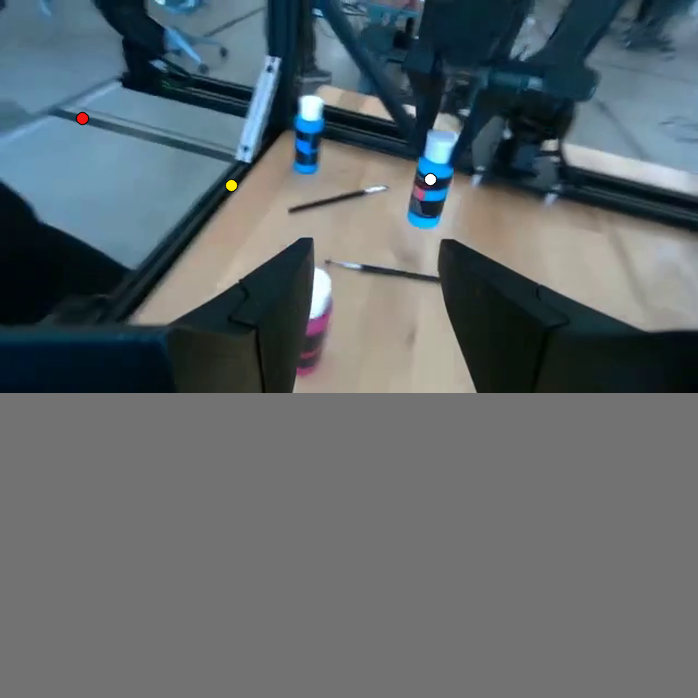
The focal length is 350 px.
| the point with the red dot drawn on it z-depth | 194.0cm |
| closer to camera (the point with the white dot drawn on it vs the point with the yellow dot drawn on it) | the point with the white dot drawn on it |
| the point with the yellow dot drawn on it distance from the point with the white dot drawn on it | 25.0cm |
